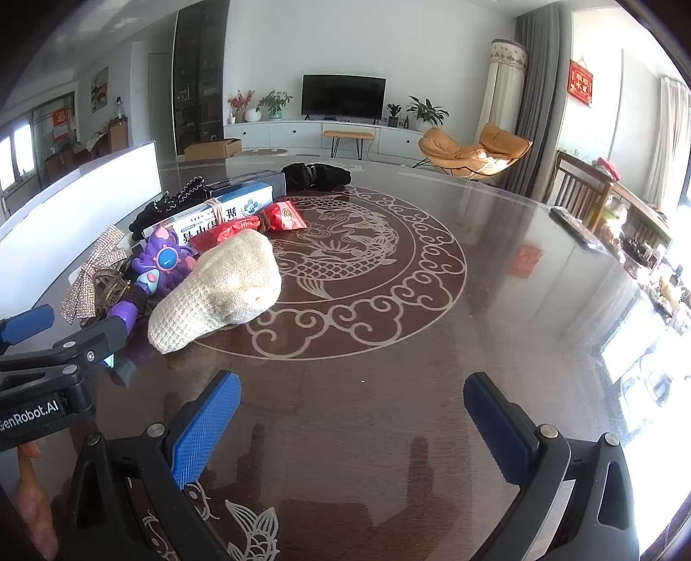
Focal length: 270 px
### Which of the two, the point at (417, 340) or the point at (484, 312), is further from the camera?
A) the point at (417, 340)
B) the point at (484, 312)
B) the point at (484, 312)

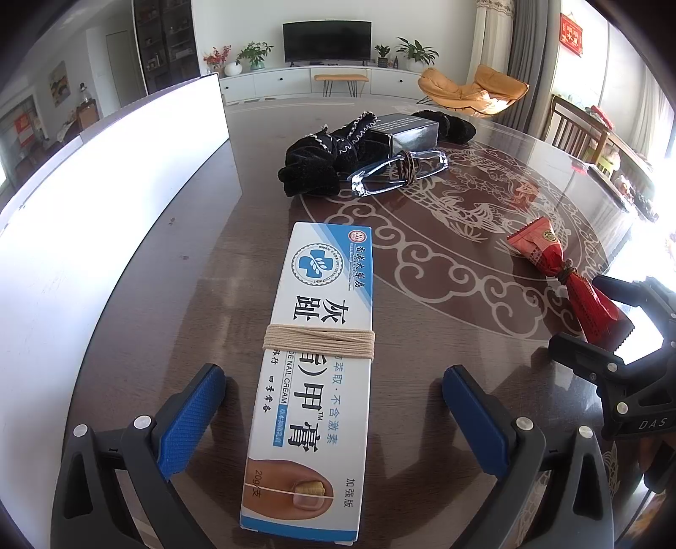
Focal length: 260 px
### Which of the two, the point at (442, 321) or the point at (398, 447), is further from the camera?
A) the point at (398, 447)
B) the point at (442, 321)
B) the point at (442, 321)

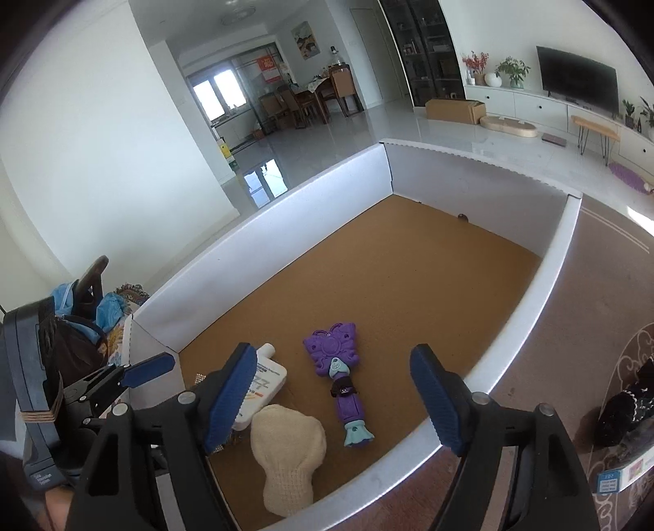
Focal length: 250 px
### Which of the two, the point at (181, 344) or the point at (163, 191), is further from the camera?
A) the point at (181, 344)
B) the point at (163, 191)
B) the point at (163, 191)

